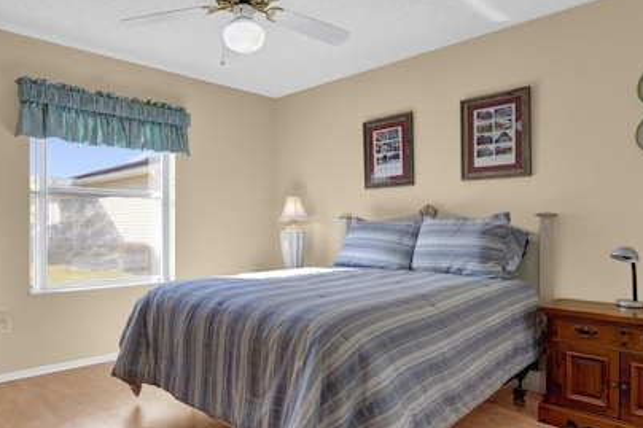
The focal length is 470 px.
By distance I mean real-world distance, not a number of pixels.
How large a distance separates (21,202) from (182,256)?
1343 millimetres

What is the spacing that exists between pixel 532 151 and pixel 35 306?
11.6ft

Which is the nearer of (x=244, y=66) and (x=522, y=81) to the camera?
(x=522, y=81)

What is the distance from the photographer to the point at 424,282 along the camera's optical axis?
2.67 metres

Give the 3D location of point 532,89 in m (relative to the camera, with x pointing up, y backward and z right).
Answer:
(0.79, -3.23, 1.34)

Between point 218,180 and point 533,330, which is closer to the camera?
point 533,330

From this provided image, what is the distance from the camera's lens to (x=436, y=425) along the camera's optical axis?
6.23 ft

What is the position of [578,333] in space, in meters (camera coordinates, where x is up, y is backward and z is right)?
(-0.62, -2.54, 1.30)

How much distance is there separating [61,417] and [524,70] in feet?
11.6

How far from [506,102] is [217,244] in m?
2.58

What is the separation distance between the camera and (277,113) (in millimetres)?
4837

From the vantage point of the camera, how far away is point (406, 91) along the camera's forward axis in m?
3.85

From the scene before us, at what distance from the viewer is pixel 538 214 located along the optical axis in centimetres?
314

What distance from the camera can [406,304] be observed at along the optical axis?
2069mm

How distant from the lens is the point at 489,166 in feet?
11.2

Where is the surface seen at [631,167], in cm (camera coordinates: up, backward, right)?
(25, -285, 171)

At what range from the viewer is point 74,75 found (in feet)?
10.8

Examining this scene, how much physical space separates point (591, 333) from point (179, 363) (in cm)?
207

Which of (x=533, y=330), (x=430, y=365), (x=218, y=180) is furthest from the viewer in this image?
(x=218, y=180)

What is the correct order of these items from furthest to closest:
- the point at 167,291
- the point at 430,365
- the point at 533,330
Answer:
the point at 533,330, the point at 167,291, the point at 430,365

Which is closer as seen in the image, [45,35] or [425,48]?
[45,35]

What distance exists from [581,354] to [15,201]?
11.6 ft

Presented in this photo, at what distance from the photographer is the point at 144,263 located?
380 centimetres
